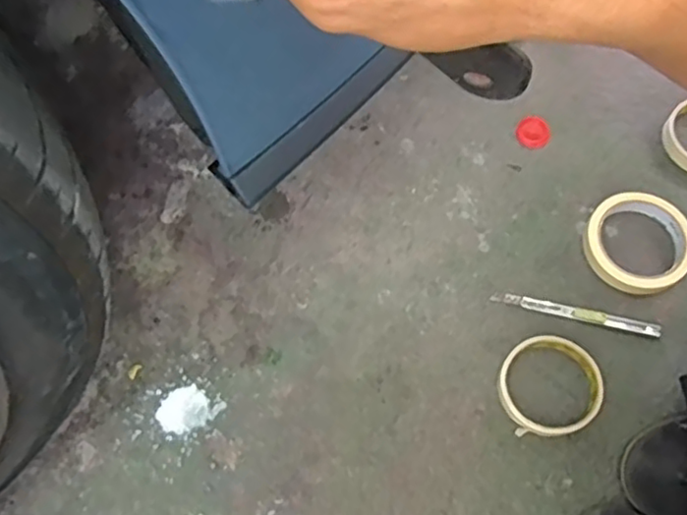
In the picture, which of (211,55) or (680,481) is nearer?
(211,55)

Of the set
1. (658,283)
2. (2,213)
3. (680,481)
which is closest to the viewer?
(2,213)

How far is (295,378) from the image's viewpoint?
57.3cm

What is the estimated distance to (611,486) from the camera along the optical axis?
52.5 centimetres

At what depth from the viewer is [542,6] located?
0.620 feet

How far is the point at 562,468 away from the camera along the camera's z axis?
0.534 meters

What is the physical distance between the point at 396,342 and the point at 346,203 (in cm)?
14.9

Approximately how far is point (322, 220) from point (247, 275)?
91 millimetres

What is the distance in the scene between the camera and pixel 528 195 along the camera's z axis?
2.077 feet

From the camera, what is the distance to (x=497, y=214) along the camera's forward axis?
627 mm

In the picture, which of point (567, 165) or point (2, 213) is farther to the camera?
point (567, 165)

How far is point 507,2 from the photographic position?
0.185 meters

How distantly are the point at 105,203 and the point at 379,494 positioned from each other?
1.259 feet

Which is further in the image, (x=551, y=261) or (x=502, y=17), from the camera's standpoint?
(x=551, y=261)

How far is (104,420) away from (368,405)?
0.228 meters

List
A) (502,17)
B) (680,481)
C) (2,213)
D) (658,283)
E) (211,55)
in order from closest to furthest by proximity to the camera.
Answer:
(502,17), (2,213), (211,55), (680,481), (658,283)

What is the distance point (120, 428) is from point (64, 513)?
7.7 centimetres

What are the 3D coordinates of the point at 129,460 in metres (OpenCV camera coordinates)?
(-0.180, 0.171, 0.552)

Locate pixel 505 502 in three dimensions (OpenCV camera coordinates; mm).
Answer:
(134, 202, 525)

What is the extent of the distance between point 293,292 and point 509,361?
8.11 inches

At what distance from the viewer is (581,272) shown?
59.4 centimetres

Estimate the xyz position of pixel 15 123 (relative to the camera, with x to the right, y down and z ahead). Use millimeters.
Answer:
(-136, -56, 275)

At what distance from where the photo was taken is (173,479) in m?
0.543
